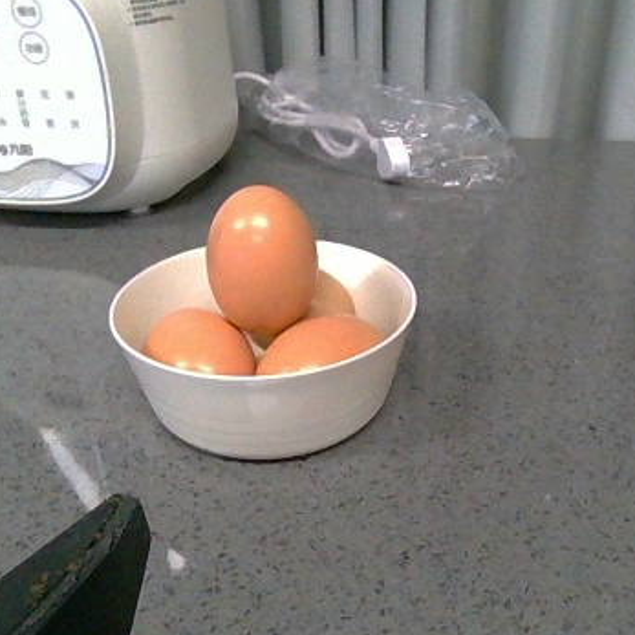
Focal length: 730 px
1. Looking at the picture, is the bowl located at (286, 414) down or up from the egg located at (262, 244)? Just say which.
down
2. Given a 5.5 centimeters finger opening, is the egg too wide? Reply YES or NO.
NO
